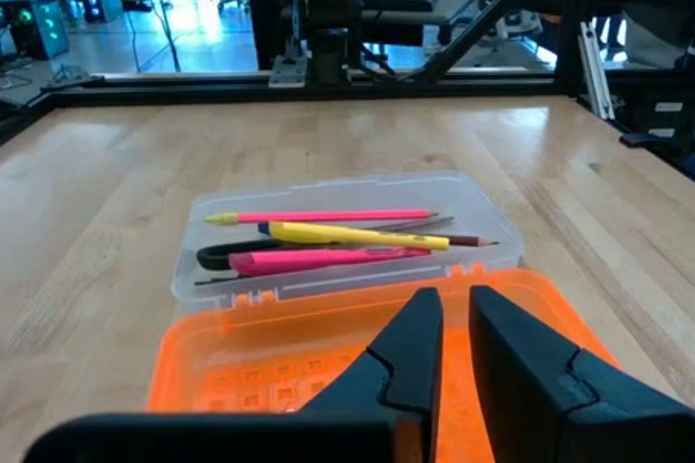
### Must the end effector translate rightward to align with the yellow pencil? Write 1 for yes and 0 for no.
0

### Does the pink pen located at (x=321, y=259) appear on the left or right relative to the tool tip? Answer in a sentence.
Relative to the gripper, the pink pen located at (x=321, y=259) is on the left.

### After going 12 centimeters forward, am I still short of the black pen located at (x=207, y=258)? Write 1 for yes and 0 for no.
1

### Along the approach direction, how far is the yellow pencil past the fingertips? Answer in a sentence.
Moving straight along its axis, the tool tip reaches the level of the yellow pencil after 24.2 centimeters.

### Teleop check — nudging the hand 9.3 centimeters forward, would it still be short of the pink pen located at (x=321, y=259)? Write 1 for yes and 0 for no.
1

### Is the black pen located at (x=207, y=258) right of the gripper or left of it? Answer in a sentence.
The lateral correction needed for the black pen located at (x=207, y=258) is to the left.

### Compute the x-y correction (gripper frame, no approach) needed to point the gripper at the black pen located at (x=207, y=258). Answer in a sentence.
It's 14.6 centimeters to the left and 8.9 centimeters down in the gripper's frame.

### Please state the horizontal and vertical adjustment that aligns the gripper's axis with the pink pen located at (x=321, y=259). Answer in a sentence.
Move the gripper 6.7 centimeters to the left and 8.8 centimeters down.

